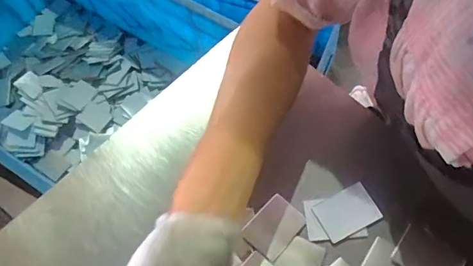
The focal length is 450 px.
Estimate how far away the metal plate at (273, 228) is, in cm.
36.9
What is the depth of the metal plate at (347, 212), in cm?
37.1
